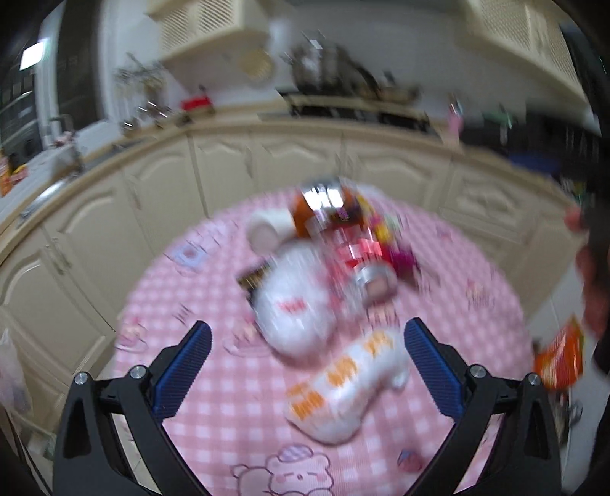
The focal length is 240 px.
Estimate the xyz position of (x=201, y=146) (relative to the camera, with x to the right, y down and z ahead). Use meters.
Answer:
(-0.542, -0.556, 1.024)

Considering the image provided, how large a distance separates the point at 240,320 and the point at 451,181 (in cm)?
82.0

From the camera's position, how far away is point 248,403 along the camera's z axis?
178 millimetres

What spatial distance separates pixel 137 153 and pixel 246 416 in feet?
3.579

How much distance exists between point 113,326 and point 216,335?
107.8cm

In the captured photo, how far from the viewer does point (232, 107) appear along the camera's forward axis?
1.392 meters

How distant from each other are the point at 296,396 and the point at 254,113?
1.300m

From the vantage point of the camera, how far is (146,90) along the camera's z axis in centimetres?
103.0

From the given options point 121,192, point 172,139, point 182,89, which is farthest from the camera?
point 182,89

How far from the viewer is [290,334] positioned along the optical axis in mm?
193

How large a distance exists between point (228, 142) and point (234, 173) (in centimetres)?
16.0

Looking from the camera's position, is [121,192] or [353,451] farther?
[121,192]

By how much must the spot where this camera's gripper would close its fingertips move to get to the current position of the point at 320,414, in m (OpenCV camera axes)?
(0.010, 0.079, 0.010)

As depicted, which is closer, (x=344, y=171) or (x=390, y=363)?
(x=390, y=363)

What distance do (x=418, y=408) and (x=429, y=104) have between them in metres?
1.370

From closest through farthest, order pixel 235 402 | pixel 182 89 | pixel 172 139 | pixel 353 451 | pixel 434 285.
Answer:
1. pixel 353 451
2. pixel 235 402
3. pixel 434 285
4. pixel 172 139
5. pixel 182 89

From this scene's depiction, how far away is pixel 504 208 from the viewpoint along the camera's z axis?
0.651 m

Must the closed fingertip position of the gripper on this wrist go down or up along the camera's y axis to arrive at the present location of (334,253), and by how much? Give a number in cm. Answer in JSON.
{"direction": "up", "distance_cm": 3.7}

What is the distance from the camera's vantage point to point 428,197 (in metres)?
0.781

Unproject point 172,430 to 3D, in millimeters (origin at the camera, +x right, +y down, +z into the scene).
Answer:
(-124, 163, 145)

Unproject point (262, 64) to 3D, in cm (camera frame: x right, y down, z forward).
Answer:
(-28.1, -119.1, 109.5)

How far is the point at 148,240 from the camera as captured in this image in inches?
37.89

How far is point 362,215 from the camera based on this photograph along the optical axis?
1.004ft

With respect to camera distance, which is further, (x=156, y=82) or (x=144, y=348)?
(x=156, y=82)

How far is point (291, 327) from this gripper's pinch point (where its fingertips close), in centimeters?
7.2

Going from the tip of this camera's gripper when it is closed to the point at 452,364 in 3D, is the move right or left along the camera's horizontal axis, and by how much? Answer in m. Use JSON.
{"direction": "right", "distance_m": 0.056}

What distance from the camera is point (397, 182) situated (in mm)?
801
